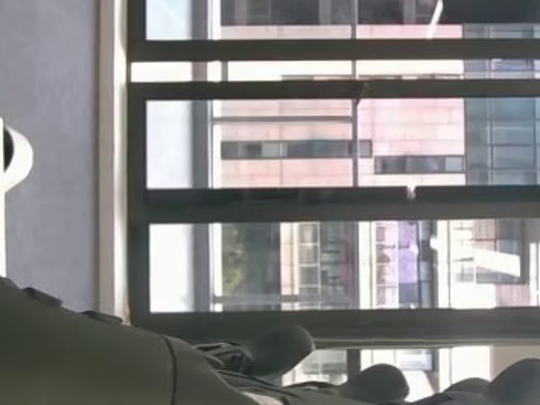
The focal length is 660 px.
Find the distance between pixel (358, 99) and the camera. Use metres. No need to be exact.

2.2 meters.

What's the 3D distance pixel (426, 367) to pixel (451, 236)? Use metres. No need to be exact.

0.4 meters.

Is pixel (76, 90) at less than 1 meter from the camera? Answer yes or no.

No.

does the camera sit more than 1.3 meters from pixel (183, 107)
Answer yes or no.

Yes.

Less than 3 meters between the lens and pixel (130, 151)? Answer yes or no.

Yes.

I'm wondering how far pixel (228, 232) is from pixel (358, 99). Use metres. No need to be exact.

0.6 meters.

